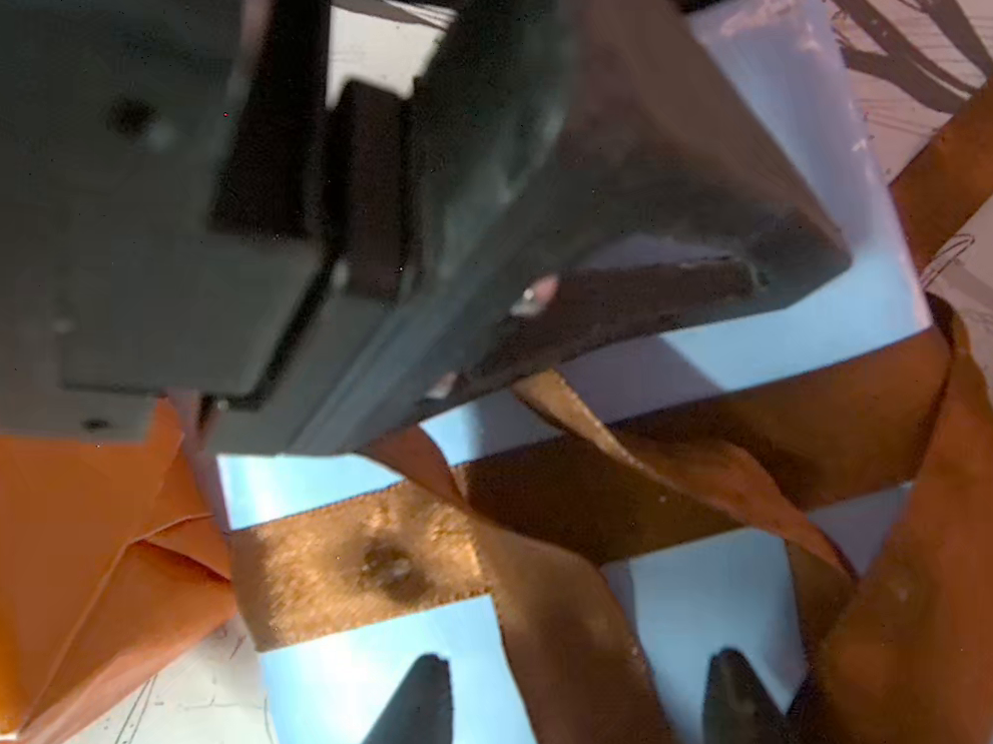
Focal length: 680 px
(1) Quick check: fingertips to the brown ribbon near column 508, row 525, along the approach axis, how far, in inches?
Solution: 0.9 inches
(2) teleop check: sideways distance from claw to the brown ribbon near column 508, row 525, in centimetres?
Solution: Left by 1.2 centimetres
